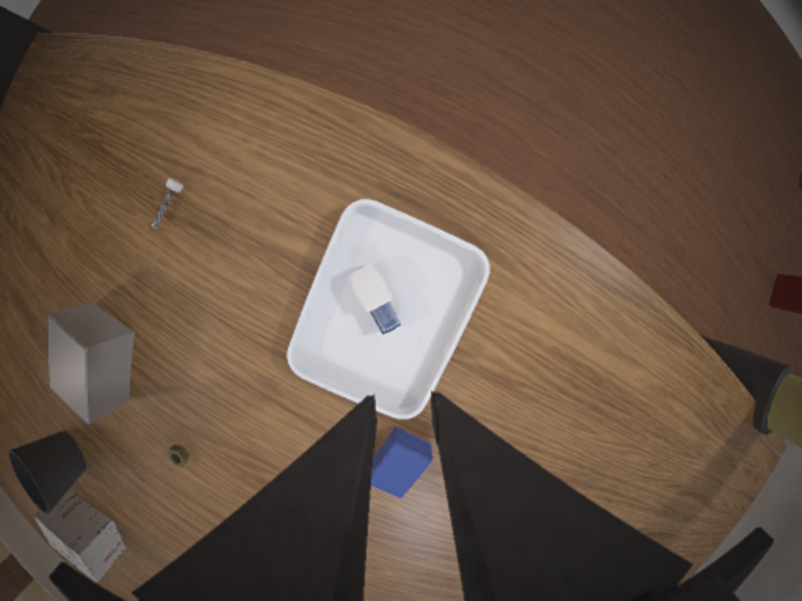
**Is the bolt at (169, 196) leftwards compared to the claw?
A. Yes B. No**
A

**Give me the range from the camera to the block at (400, 462).
A. 17.8cm B. 9.6cm**
A

**For alignment with the block at (400, 462), how should the TCP move sideways and vertically in the tool frame?
A. 0.1cm to the left; 6.5cm up B. 0.1cm to the left; 6.5cm down**
B

**How far does the arm still need to advance before the fingertips are even with the point at (409, 481)?
A. 9.9cm B. 4.8cm**
B

